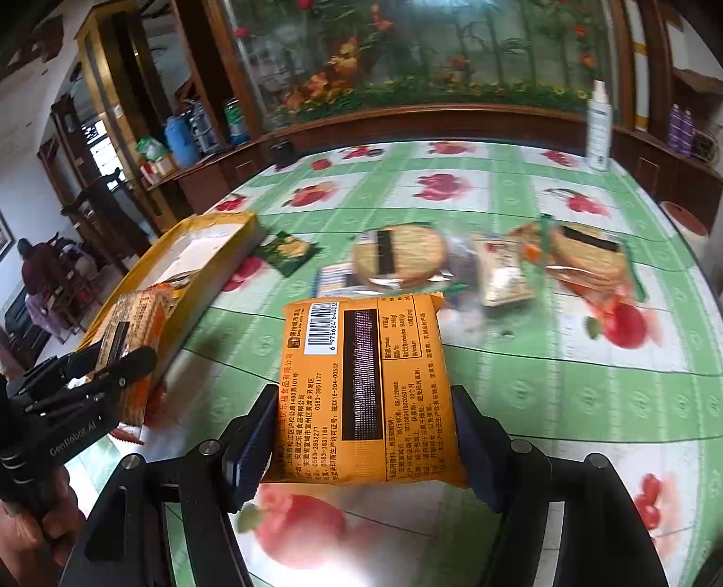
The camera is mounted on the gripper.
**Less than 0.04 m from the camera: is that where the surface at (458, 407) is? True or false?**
false

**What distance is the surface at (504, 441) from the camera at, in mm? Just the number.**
70

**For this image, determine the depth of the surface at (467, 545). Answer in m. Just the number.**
0.099

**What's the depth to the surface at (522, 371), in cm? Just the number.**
16.6

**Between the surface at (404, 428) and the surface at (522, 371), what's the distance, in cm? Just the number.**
11.7

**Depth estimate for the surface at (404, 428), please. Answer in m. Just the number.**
0.093

